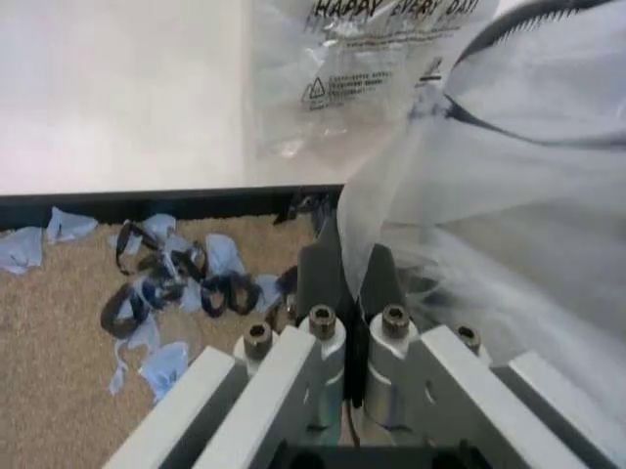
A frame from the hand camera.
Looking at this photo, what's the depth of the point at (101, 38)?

12.8 inches.

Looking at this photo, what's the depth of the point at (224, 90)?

15.7 inches.

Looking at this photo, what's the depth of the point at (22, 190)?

16.4 inches.

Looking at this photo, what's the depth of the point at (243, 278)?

20.0 inches.

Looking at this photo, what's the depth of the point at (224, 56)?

14.5 inches.

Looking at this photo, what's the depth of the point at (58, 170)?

16.1 inches.

